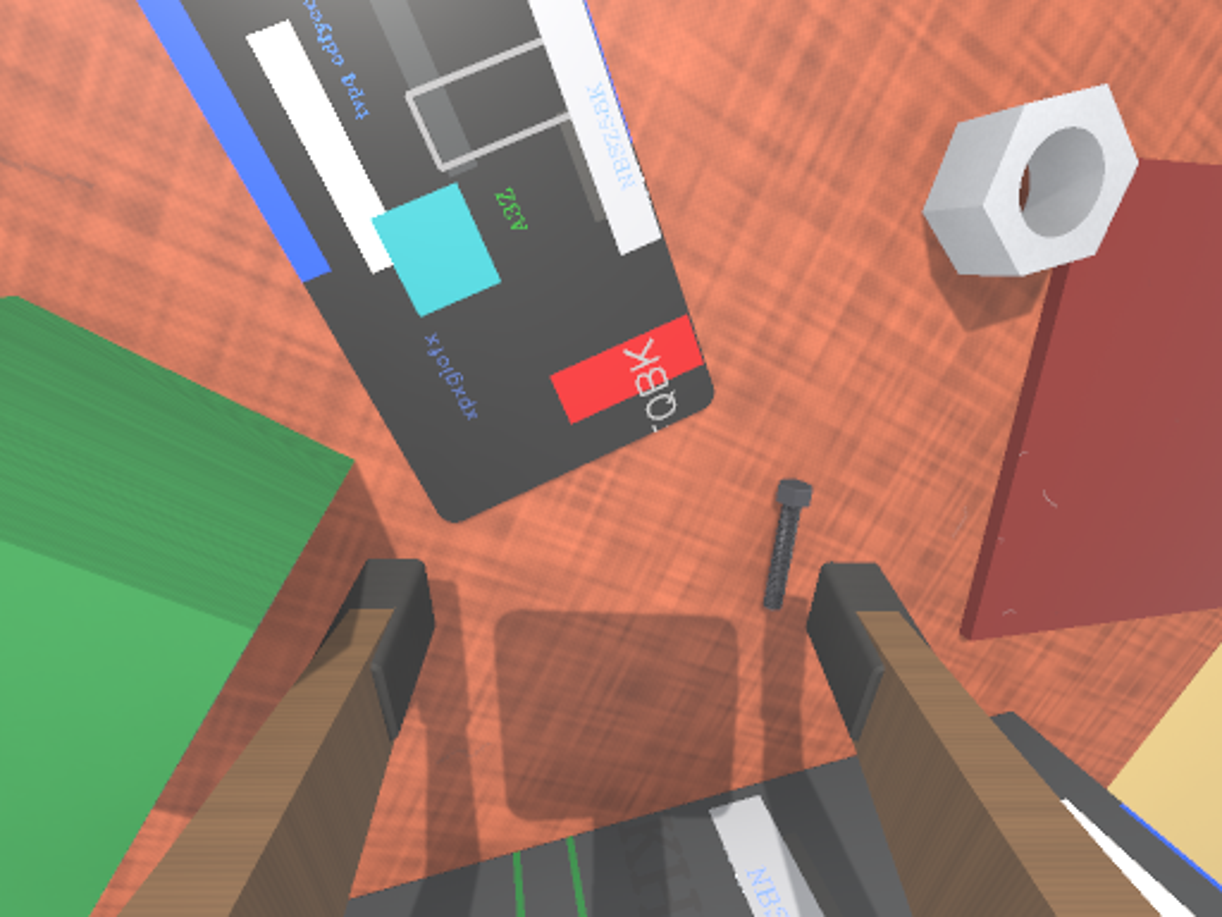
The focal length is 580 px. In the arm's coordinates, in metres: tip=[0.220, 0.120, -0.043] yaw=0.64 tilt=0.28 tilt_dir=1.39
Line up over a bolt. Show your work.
Bolt: pixel (784, 538)
Going straight down, the gripper lands at: (597, 539)
Gap right in the picture ~ 0.037 m
Gap up in the picture ~ -0.001 m
Picture right, in the arm's axes = (cos(yaw), sin(yaw)) = (cos(0.64), sin(0.64)) = (0.802, 0.597)
Picture up, in the arm's axes = (-sin(yaw), cos(yaw)) = (-0.597, 0.802)
Move = gap right * picture right + gap up * picture up = 0.037 * (0.802, 0.597) + (-0.001) * (-0.597, 0.802) = (0.030, 0.021) m
Goal = tip + move = (0.220, 0.120) + (0.030, 0.021) = (0.250, 0.141) m
Distance to move = sqrt(0.030**2 + 0.021**2) = 0.037 m
Already lined up (within 0.02 m)? 0.037 >= 0.02, so no
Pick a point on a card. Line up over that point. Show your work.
Card: pixel (457, 223)
Going straight down, the gripper lands at: (597, 539)
Gap right in the picture ~ -0.022 m
Gap up in the picture ~ 0.055 m
Picture right, in the arm's axes = (cos(yaw), sin(yaw)) = (cos(0.64), sin(0.64)) = (0.802, 0.597)
Picture up, in the arm's axes = (-sin(yaw), cos(yaw)) = (-0.597, 0.802)
Move = gap right * picture right + gap up * picture up = -0.022 * (0.802, 0.597) + 0.055 * (-0.597, 0.802) = (-0.050, 0.031) m
Goal = tip + move = (0.220, 0.120) + (-0.050, 0.031) = (0.170, 0.151) m
Distance to move = sqrt((-0.050)**2 + 0.031**2) = 0.059 m
Already lined up (within 0.02 m)? 0.059 >= 0.02, so no
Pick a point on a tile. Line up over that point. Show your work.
Tile: pixel (1118, 428)
Going straight down, the gripper lands at: (597, 539)
Gap right in the picture ~ 0.115 m
Gap up in the picture ~ 0.018 m
Picture right, in the arm's axes = (cos(yaw), sin(yaw)) = (cos(0.64), sin(0.64)) = (0.802, 0.597)
Picture up, in the arm's axes = (-sin(yaw), cos(yaw)) = (-0.597, 0.802)
Move = gap right * picture right + gap up * picture up = 0.115 * (0.802, 0.597) + 0.018 * (-0.597, 0.802) = (0.081, 0.083) m
Goal = tip + move = (0.220, 0.120) + (0.081, 0.083) = (0.301, 0.203) m
Distance to move = sqrt(0.081**2 + 0.083**2) = 0.116 m
Already lined up (within 0.02 m)? 0.116 >= 0.02, so no
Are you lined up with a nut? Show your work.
Nut: pixel (1058, 189)
Going straight down, the gripper lands at: (597, 539)
Gap right in the picture ~ 0.081 m
Gap up in the picture ~ 0.063 m
Picture right, in the arm's axes = (cos(yaw), sin(yaw)) = (cos(0.64), sin(0.64)) = (0.802, 0.597)
Picture up, in the arm's axes = (-sin(yaw), cos(yaw)) = (-0.597, 0.802)
Move = gap right * picture right + gap up * picture up = 0.081 * (0.802, 0.597) + 0.063 * (-0.597, 0.802) = (0.027, 0.099) m
Goal = tip + move = (0.220, 0.120) + (0.027, 0.099) = (0.247, 0.219) m
Distance to move = sqrt(0.027**2 + 0.099**2) = 0.103 m
Lined up (within 0.02 m)? 0.103 >= 0.02, so no
